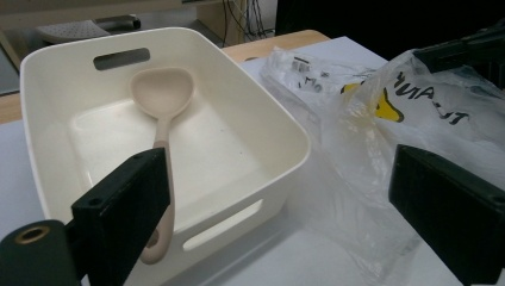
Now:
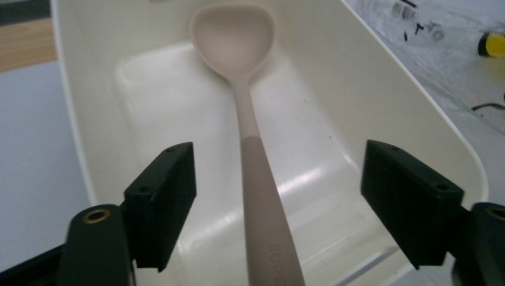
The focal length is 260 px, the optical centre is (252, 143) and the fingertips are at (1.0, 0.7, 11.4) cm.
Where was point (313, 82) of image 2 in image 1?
[226, 116]
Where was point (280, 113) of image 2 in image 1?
[201, 140]
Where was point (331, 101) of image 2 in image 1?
[239, 127]
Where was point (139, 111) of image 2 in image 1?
[87, 148]
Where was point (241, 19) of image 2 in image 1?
[167, 78]
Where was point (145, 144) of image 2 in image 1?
[90, 171]
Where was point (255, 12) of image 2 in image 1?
[178, 72]
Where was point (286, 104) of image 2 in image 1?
[206, 133]
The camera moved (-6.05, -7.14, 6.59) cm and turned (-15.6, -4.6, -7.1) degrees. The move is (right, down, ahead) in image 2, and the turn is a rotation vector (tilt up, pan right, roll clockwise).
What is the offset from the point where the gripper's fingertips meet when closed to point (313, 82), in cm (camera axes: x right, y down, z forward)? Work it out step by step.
In image 1: (226, 116)
Lens distortion: small
Without the rotation = (226, 116) rotated by (15.6, 4.6, 7.1) degrees = (254, 39)
Parallax in x = 254 - 313 = -59 px
Pixels from centre = 254 - 252 = 2 px
Depth = (focal length * move right - pixels from centre * move ahead) / parallax = (260 * (-6.05) - 2 * 6.59) / (-59) = (-1573 - 13.18) / (-59) = -1586.18 / (-59) = 26.9 cm
Right of the camera = (x - centre x) * depth / focal length = (313 - 252) * 26.9 / 260 = 6.3 cm
Down from the camera = (y - centre y) * depth / focal length = (82 - 143) * 26.9 / 260 = -6.3 cm
Offset = (right, down, depth) - fingertips = (6.3, -6.3, 26.9) - (1.0, 0.7, 11.4) = (5.3, -7.0, 15.5) cm
Between the fingers? no
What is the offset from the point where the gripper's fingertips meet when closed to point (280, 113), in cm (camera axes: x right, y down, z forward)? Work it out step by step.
In image 1: (201, 140)
Lens distortion: small
Without the rotation = (201, 140) rotated by (15.6, 4.6, 7.1) degrees = (226, 62)
Parallax in x = 226 - 280 = -54 px
Pixels from centre = 226 - 252 = -26 px
Depth = (focal length * move right - pixels from centre * move ahead) / parallax = (260 * (-6.05) - (-26) * 6.59) / (-54) = (-1573 - (-171.34)) / (-54) = -1401.66 / (-54) = 26.0 cm
Right of the camera = (x - centre x) * depth / focal length = (280 - 252) * 26.0 / 260 = 2.8 cm
Down from the camera = (y - centre y) * depth / focal length = (113 - 143) * 26.0 / 260 = -3.0 cm
Offset = (right, down, depth) - fingertips = (2.8, -3.0, 26.0) - (1.0, 0.7, 11.4) = (1.8, -3.7, 14.6) cm
Between the fingers? no
